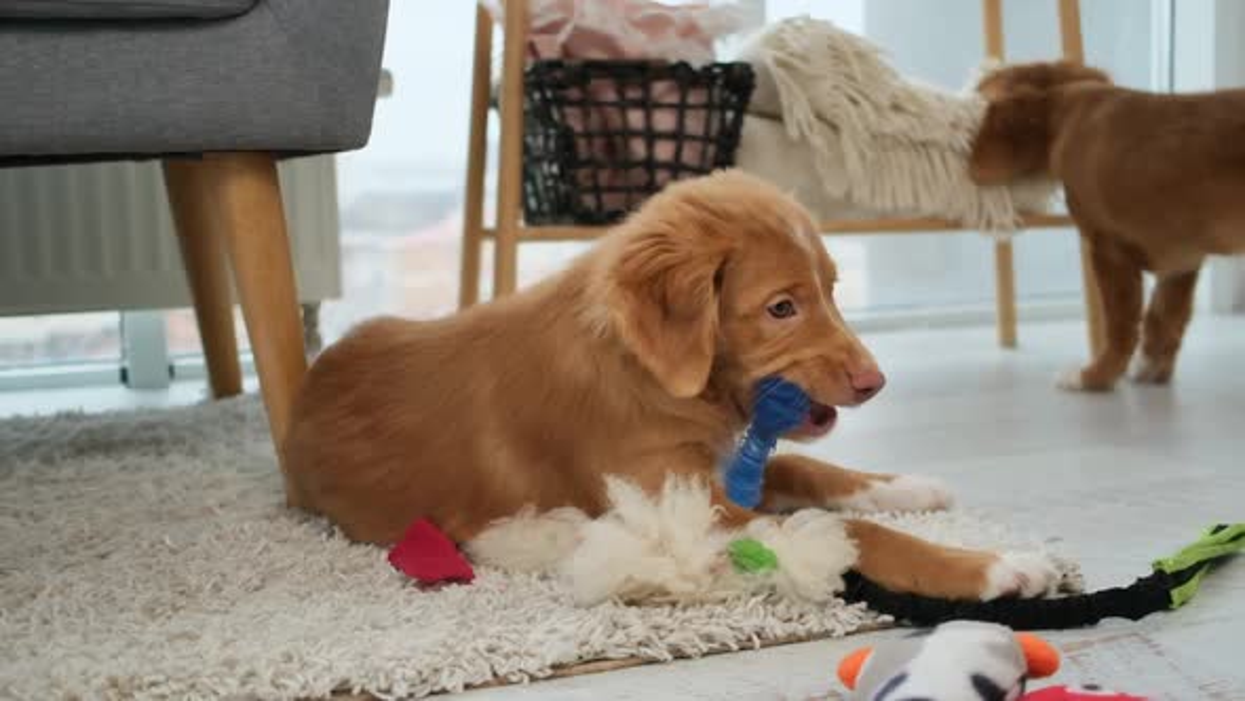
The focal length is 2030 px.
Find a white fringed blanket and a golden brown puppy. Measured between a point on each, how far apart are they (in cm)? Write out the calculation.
White fringed blanket: pixel (868, 131), depth ≈ 274.0 cm
Golden brown puppy: pixel (615, 393), depth ≈ 167.4 cm
Offset in the image plane ≈ 47.3 cm
Depth offset = 274.0 - 167.4 = 106.6 cm
Total distance = sqrt(offset in the image plane^2 + depth offset^2) = sqrt(47.3^2 + 106.6^2) = 116.6 cm
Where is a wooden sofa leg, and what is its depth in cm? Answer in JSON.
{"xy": [260, 273], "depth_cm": 189.4}
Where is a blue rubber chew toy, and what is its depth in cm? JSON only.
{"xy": [762, 438], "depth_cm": 168.6}
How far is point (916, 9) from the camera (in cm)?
363.4
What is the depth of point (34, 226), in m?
2.85
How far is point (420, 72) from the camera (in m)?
3.24
